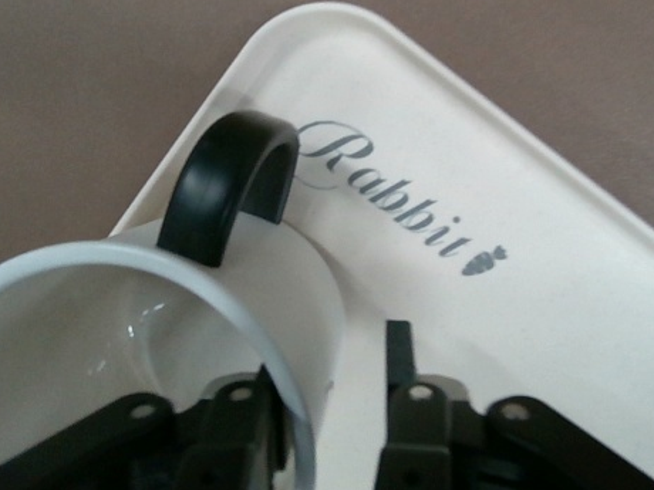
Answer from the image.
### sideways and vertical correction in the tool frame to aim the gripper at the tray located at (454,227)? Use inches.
Go 1.4 in right and 1.5 in up.

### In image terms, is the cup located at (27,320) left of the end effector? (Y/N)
Y

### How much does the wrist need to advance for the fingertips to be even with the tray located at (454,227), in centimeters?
I'd say 3.1 cm.

